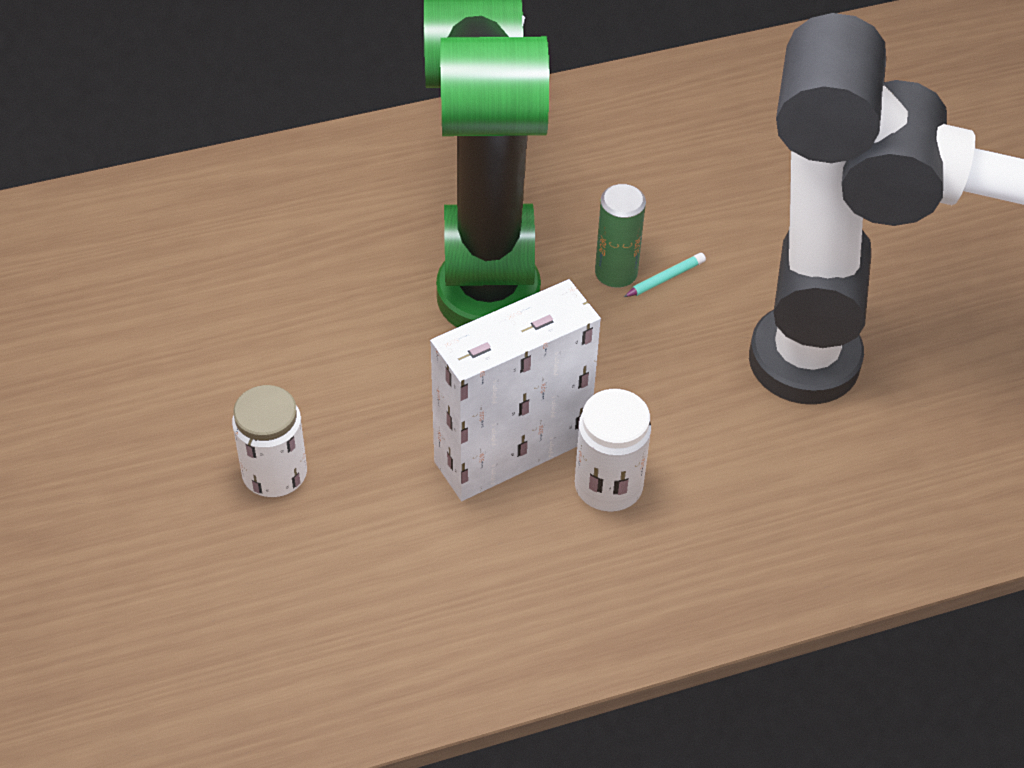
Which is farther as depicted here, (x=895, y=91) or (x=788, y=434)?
(x=788, y=434)

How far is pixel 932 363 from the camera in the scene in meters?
2.061

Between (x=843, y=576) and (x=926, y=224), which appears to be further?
(x=926, y=224)

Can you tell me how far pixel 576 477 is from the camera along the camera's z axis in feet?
6.294

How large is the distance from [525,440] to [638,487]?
0.441 ft

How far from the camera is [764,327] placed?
80.52 inches

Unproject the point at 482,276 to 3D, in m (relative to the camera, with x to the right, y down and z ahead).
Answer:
(-0.034, -0.124, 2.007)

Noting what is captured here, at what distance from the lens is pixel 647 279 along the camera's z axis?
6.957ft

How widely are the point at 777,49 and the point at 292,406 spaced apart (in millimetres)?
947

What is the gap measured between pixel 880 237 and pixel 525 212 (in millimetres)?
484

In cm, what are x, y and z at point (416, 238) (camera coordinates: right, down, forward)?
(-12.0, -18.2, 217.0)

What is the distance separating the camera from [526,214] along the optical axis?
2.003m

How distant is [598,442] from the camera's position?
1.829 metres

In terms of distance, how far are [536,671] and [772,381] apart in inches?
18.11

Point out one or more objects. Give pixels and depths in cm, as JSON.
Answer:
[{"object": "box", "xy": [512, 388], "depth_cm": 181.7}]

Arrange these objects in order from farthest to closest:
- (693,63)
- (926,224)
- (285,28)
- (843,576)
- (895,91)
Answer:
(285,28) → (693,63) → (926,224) → (843,576) → (895,91)

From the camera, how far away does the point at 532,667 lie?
1802 mm

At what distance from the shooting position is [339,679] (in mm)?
1790
